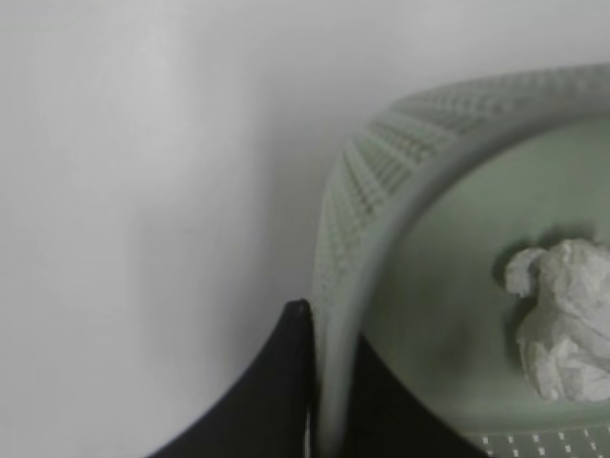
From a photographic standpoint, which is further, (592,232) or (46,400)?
(46,400)

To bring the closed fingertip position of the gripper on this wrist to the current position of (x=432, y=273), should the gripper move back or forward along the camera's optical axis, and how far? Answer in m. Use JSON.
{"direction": "forward", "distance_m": 0.055}

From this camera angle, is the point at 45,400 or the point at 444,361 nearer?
the point at 444,361

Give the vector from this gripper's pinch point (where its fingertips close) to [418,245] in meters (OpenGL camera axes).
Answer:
(0.038, 0.022, -0.050)

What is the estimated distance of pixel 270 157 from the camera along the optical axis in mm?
190

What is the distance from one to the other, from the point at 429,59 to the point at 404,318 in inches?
3.95

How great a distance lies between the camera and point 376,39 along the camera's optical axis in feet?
0.591

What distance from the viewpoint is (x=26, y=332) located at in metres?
0.205

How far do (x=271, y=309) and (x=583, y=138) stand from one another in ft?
0.455

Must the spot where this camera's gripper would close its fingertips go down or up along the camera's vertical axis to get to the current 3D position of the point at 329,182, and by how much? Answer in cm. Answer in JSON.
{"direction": "up", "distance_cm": 4.6}

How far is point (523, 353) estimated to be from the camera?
18.5 cm

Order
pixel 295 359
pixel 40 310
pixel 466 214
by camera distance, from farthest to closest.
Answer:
pixel 40 310 > pixel 466 214 > pixel 295 359

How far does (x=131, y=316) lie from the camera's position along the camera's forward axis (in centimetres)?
20.6

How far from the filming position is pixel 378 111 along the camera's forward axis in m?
0.188

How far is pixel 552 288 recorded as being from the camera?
174mm

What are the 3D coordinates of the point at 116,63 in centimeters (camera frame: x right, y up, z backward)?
(-7.2, 5.7, -17.7)

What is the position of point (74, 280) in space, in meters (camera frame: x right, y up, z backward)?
(-0.099, -0.027, -0.200)

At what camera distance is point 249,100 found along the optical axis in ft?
0.603

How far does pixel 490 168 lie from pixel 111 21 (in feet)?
0.480

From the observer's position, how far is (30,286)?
200 mm

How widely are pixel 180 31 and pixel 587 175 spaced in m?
0.157

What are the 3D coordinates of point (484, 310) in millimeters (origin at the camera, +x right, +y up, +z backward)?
(69, -37, -183)

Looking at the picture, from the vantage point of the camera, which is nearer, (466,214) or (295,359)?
(295,359)

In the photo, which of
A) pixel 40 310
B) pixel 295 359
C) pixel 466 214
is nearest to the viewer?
pixel 295 359

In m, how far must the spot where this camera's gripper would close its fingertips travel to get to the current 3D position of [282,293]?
0.089

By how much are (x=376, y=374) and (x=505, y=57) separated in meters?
0.150

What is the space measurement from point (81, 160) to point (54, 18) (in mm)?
52
